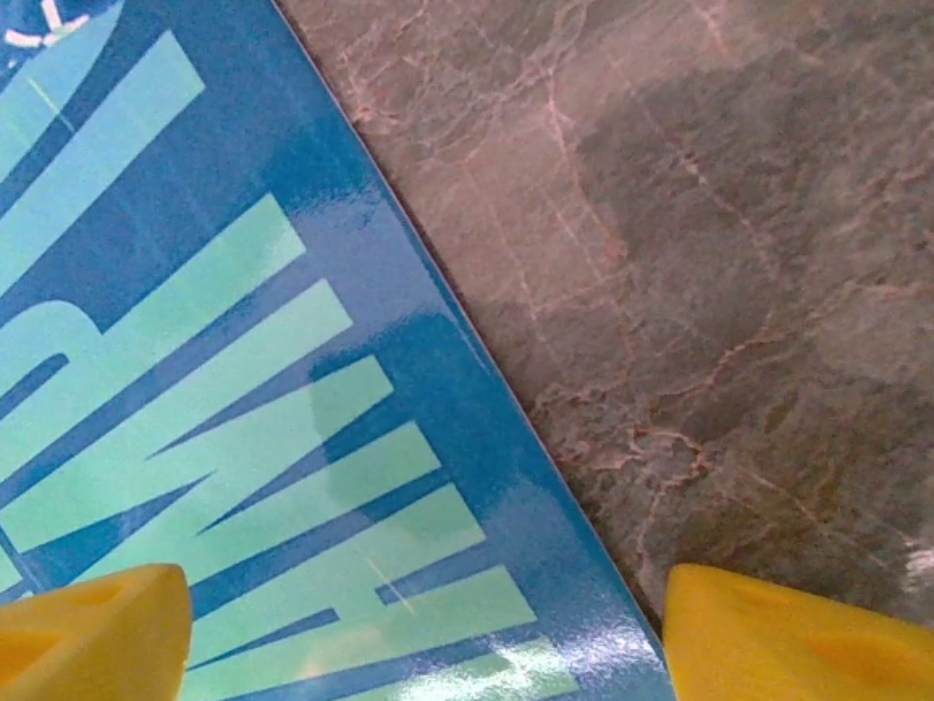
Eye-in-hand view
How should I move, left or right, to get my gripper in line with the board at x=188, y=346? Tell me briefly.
Left!
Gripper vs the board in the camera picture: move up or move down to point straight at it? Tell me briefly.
Move up in the image.
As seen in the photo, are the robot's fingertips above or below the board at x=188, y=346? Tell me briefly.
The robot's fingertips appear below the board at x=188, y=346 in the photo.
